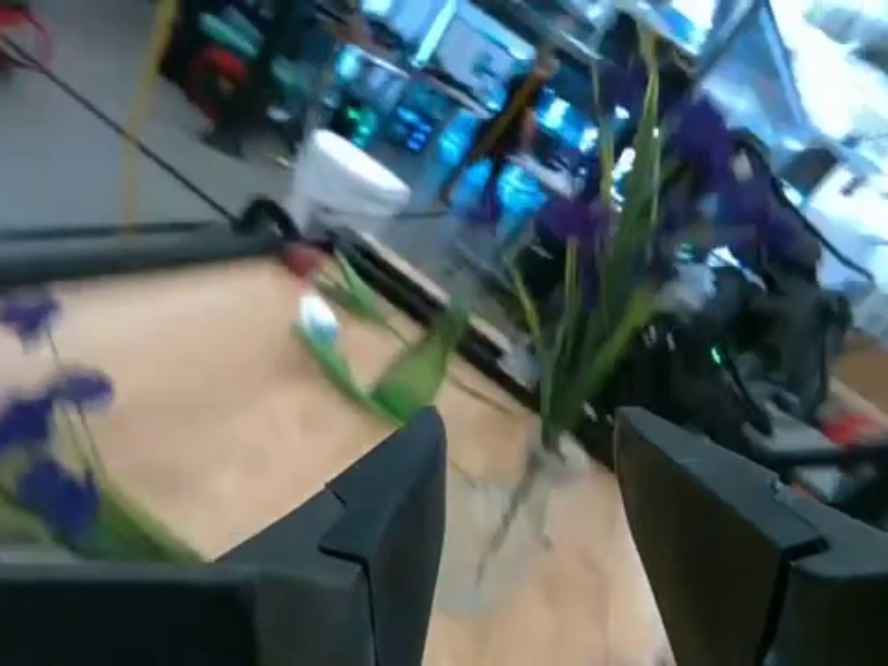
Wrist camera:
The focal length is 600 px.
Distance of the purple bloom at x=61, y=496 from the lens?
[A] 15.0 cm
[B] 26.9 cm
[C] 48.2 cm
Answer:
[B] 26.9 cm
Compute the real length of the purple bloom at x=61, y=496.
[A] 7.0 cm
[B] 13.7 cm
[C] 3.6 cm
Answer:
[C] 3.6 cm
